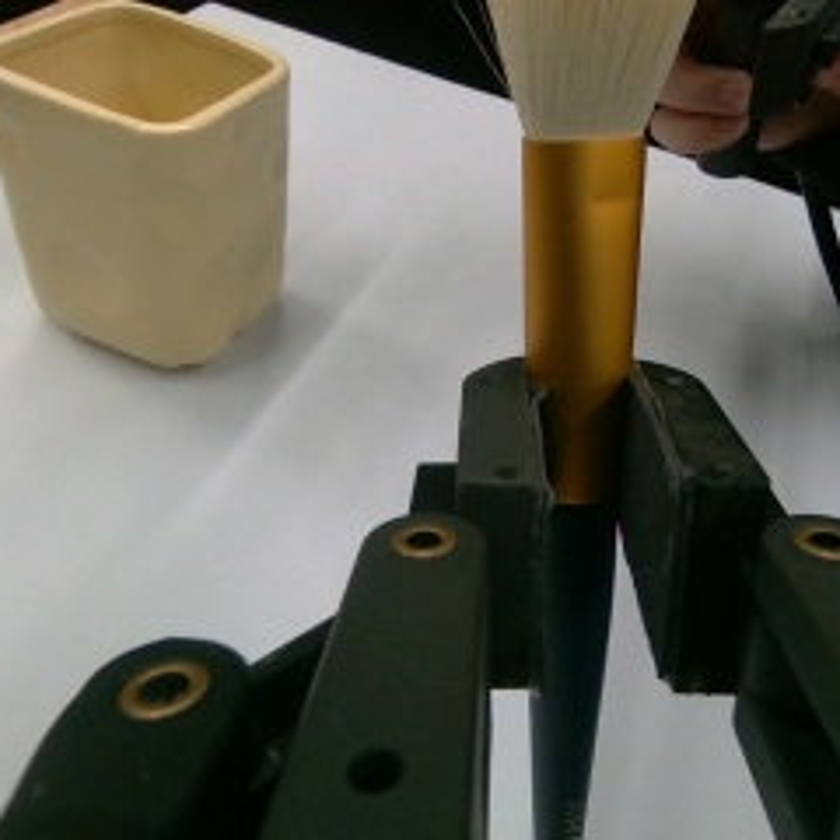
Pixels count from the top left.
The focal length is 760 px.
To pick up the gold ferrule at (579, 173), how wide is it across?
About 1.3 centimetres

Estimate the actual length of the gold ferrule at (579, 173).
About 4.2 centimetres

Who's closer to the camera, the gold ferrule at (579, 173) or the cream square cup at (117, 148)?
The gold ferrule

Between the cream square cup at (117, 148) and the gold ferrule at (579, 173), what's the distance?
About 21.5 centimetres

